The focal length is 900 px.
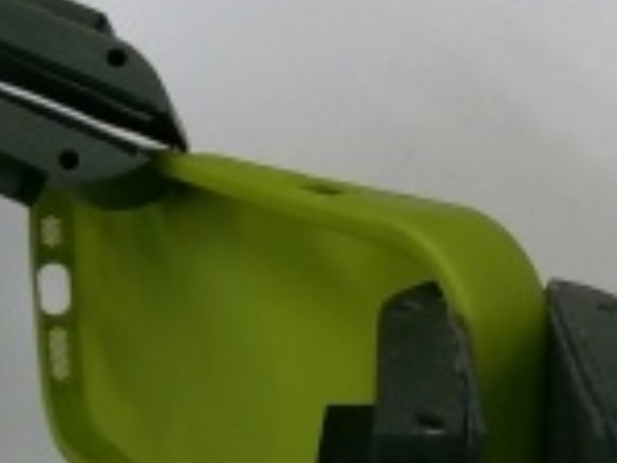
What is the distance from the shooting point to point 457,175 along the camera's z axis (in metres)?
0.277

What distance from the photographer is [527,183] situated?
0.263m

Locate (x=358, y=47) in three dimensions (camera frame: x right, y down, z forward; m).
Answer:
(0.019, -0.067, 0.337)

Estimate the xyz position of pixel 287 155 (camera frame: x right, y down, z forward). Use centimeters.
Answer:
(-0.6, -2.6, 31.8)

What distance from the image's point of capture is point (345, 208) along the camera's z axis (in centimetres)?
10.2

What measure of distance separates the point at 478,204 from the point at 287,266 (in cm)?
13.8

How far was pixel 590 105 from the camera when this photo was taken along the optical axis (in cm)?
27.1

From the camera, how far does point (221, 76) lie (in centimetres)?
36.3

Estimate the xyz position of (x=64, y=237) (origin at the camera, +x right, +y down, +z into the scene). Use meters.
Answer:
(-0.056, 0.002, 0.218)

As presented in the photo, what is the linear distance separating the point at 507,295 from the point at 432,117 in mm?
215

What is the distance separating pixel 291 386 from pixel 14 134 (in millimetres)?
60

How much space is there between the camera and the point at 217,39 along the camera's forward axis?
37.9 centimetres

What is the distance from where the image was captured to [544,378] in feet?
0.298

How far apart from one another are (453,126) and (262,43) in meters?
0.105

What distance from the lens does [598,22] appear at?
0.954 ft

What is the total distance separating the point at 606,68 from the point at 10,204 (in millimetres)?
231

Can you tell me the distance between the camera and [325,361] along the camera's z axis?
13.7cm
